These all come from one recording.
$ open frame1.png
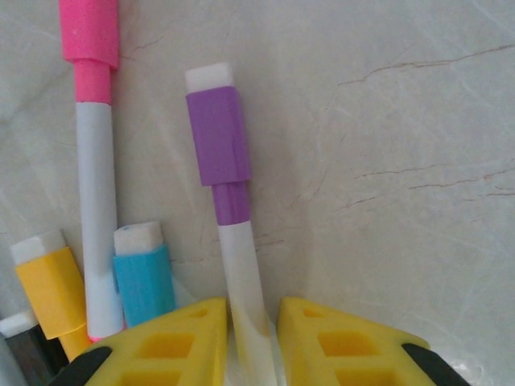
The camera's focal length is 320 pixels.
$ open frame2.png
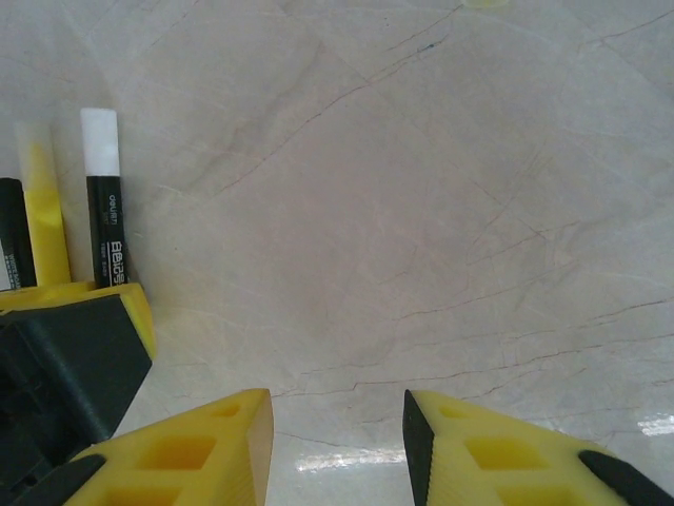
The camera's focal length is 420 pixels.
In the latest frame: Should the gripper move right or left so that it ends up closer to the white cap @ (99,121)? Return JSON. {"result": "left"}
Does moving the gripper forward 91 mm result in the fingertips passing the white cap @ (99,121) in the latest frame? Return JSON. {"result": false}
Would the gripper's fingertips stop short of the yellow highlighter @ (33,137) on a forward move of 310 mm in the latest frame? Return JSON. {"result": false}
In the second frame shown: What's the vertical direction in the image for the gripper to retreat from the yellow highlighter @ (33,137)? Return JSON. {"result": "down"}
